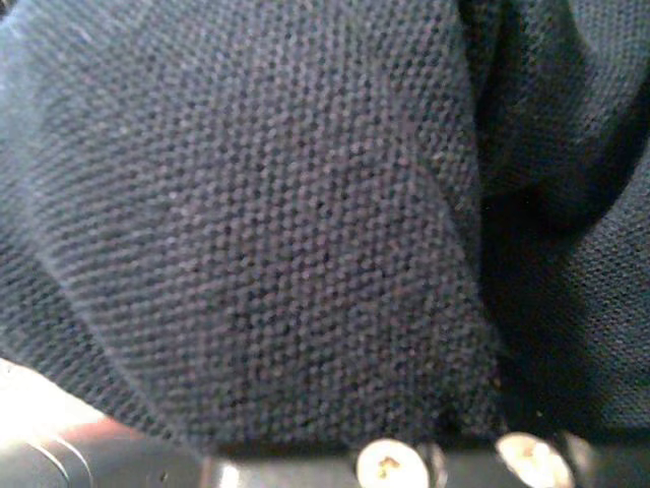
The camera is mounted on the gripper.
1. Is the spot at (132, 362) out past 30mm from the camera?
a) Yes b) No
a)
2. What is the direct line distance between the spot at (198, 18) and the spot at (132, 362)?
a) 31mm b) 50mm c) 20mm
b)
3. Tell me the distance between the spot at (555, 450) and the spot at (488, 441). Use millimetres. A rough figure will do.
10mm
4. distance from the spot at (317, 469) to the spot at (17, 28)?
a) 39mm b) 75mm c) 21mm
b)
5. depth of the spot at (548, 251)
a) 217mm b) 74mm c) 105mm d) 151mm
b)
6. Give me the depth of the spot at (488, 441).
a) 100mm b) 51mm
b)
